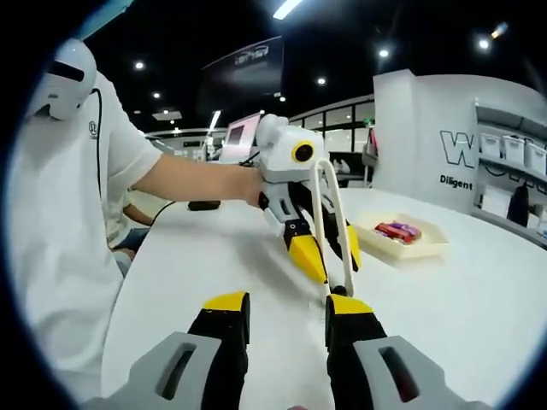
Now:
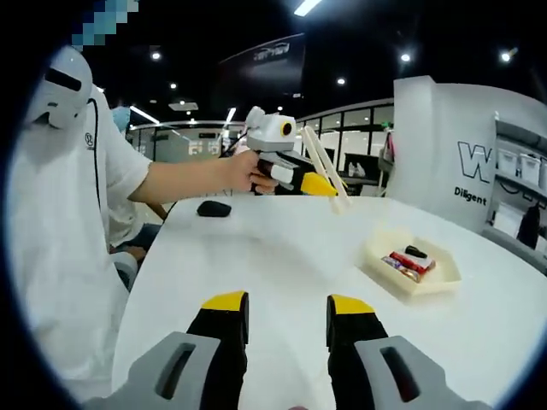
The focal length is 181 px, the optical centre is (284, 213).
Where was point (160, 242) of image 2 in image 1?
[155, 234]
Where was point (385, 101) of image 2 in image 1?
[366, 97]
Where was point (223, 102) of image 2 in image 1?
[207, 108]
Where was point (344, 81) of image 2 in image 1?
[323, 81]
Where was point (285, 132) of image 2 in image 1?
moved
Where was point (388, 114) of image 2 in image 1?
[369, 110]
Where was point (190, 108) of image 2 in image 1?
[173, 117]
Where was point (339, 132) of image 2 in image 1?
[322, 132]
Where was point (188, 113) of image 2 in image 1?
[172, 122]
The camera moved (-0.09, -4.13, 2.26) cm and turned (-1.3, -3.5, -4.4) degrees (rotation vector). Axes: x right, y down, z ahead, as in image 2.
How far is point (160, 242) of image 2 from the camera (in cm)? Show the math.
Match in image 1: (155, 234)
Lens distortion: too large to triangulate
Depth: about 29.5 cm
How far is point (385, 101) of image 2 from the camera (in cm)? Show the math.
Match in image 1: (366, 97)
Lens distortion: too large to triangulate
Depth: about 257.0 cm
